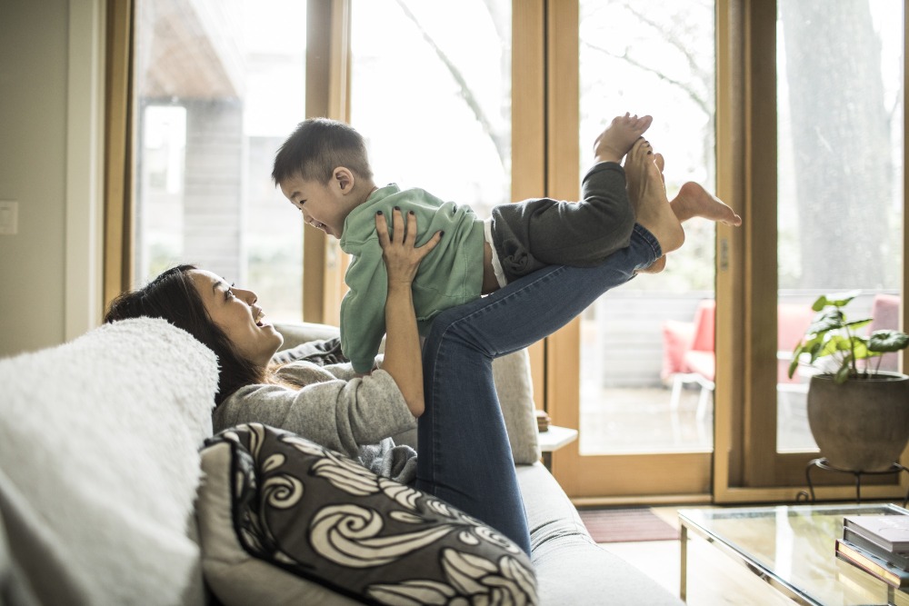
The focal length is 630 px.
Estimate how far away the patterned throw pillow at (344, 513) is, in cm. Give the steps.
Endpoints: (203, 570), (534, 570)
Actual size ~ 36.8 cm
Apparent size = 534 - 203 = 331 px
Depth = focal length * actual size / apparent size = 630 * 36.8 / 331 = 70.0 cm
